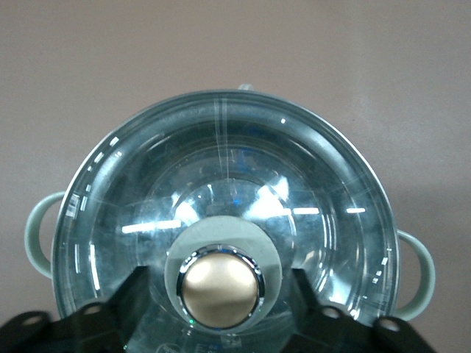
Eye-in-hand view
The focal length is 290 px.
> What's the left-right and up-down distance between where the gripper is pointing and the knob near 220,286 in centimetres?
Needs 0.2 cm to the right and 1.2 cm up to point at the knob near 220,286.
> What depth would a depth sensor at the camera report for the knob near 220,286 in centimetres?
The depth is 14.0 cm.
